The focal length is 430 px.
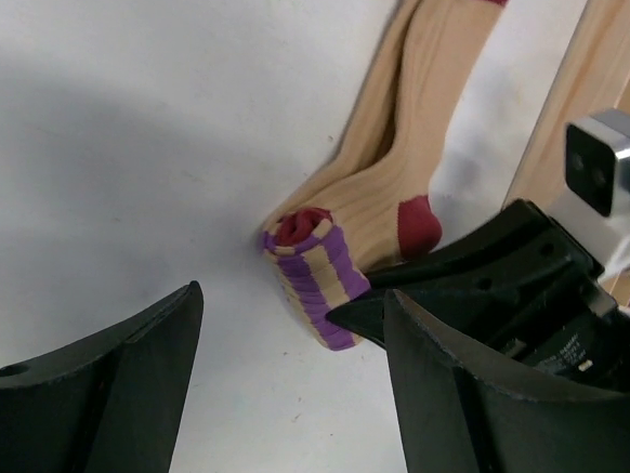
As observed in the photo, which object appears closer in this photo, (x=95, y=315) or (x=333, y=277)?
(x=95, y=315)

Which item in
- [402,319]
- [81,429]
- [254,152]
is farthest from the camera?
[254,152]

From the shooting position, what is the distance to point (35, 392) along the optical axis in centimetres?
5.9

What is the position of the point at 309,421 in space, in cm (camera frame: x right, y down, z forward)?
(-0.4, 12.6, 28.5)

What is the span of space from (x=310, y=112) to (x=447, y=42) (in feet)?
0.311

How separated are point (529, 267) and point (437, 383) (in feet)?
0.457

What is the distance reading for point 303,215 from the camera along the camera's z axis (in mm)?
203

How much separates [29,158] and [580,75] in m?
0.369

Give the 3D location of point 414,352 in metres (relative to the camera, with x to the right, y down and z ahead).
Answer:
(0.025, 0.029, 0.106)

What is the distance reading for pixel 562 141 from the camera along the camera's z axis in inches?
13.06

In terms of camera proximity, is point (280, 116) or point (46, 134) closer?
point (46, 134)

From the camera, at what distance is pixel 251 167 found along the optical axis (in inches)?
7.73

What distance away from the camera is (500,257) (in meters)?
0.223

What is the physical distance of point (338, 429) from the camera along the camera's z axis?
1.015 feet

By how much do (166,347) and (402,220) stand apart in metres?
0.176

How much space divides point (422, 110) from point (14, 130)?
19.6cm

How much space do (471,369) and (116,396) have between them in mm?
70

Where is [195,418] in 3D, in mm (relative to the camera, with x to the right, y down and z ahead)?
(-64, 97, 222)

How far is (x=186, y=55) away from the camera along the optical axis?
0.535 feet

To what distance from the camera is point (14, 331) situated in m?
0.155

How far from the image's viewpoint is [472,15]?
0.245m

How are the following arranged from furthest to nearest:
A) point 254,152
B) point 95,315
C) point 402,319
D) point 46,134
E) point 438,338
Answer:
1. point 254,152
2. point 95,315
3. point 46,134
4. point 402,319
5. point 438,338

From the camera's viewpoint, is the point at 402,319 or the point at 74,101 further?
the point at 74,101
